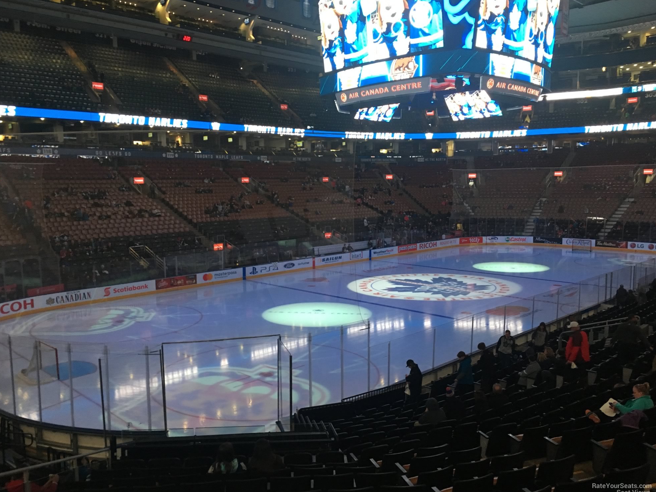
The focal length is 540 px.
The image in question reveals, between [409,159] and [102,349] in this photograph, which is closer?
[102,349]

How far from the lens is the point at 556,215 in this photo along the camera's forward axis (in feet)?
136

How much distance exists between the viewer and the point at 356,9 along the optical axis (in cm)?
1630

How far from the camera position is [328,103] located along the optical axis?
140ft

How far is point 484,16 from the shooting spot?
50.3 feet

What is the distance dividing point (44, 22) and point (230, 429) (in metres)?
29.6

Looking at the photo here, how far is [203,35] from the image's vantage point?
34.3 m

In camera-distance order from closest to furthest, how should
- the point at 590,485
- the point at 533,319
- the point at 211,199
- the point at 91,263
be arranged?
the point at 590,485 → the point at 533,319 → the point at 91,263 → the point at 211,199

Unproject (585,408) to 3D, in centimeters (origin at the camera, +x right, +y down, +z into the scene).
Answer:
(317, 200, 671)

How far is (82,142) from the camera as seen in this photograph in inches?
882

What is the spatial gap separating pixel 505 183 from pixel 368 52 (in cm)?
3187

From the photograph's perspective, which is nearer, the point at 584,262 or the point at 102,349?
the point at 102,349

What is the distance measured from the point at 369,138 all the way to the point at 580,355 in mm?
35931

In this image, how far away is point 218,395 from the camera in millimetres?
11398

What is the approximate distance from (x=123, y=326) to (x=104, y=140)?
11884 millimetres

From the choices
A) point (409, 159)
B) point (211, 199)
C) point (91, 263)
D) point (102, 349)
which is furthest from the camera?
point (409, 159)

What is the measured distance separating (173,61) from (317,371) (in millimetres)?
33137

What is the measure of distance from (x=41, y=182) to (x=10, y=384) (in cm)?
901

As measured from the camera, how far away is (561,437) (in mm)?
5692

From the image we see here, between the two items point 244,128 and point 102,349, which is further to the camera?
point 244,128

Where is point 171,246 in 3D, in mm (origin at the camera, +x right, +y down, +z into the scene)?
(-7361, 24, 25598)

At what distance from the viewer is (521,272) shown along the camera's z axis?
27.8m

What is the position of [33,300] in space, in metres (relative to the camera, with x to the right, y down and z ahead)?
(-10.41, 1.94, 19.14)
